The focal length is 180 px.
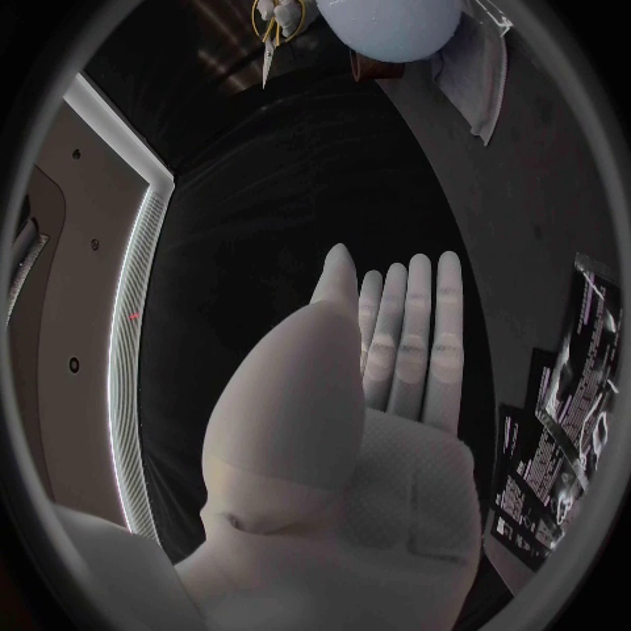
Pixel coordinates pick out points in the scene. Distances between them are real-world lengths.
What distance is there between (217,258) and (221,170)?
0.591m

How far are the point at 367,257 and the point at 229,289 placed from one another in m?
0.590

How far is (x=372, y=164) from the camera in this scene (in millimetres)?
697

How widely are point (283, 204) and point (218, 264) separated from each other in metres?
0.387

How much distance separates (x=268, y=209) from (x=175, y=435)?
3.429ft

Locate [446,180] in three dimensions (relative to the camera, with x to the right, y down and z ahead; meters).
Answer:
(0.236, -0.198, 0.238)

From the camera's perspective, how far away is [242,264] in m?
0.742

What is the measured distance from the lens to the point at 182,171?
40.59 inches

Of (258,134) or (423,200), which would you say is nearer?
(423,200)

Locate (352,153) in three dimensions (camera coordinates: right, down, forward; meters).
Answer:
(0.177, -0.643, 0.729)

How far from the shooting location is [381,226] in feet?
2.095

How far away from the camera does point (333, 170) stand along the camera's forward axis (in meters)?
0.733

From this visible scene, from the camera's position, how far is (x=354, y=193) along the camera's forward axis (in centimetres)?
68.8

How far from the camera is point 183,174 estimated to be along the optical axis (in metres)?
1.054

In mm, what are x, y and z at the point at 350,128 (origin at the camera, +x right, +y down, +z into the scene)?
(183, -826, 761)

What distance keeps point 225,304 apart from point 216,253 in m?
0.253

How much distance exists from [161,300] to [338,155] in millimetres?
1229

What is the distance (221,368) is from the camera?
2.194ft

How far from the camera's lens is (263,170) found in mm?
834

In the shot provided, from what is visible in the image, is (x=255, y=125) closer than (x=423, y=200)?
No
